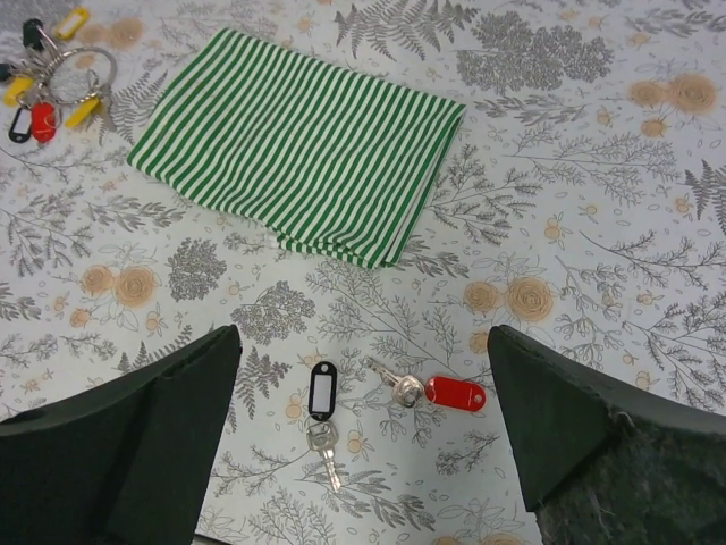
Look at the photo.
Prompt: Picture a shutter sliding down over the image from the top. Which gets covered first: the floral table covering @ [590, 227] or the black-tagged key @ [322, 397]? Format: JSON
Response: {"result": "the floral table covering"}

Prompt: If a tool sits on the left side of the red-tagged key @ [452, 394] in the camera's view and pushes it sideways, will the red-tagged key @ [452, 394] move away from the gripper? Format: JSON
Response: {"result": "yes"}

Prompt: Would a small pan to the right move the floral table covering @ [590, 227] closer to the edge of the picture? Format: JSON
Response: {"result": "no"}

Prompt: If I tell you to grab whichever is farther left in the image, which do you take, the floral table covering @ [590, 227] or the black-tagged key @ [322, 397]? Format: JSON
Response: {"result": "the black-tagged key"}

